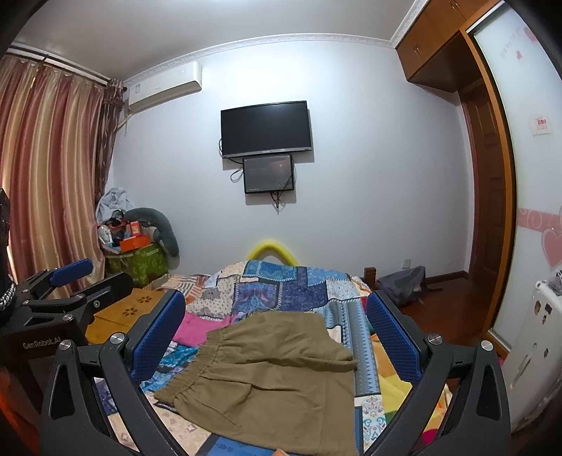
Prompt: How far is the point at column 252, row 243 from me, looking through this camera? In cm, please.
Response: Maybe 184.4 cm.

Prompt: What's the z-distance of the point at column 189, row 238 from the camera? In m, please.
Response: Estimated at 1.881 m.

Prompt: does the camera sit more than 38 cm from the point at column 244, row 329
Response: yes

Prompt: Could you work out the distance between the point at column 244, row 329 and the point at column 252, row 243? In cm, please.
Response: My estimate is 130.1 cm.

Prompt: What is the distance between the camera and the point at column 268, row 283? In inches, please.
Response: Its depth is about 37.5 in.

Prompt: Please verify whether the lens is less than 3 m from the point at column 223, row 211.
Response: yes

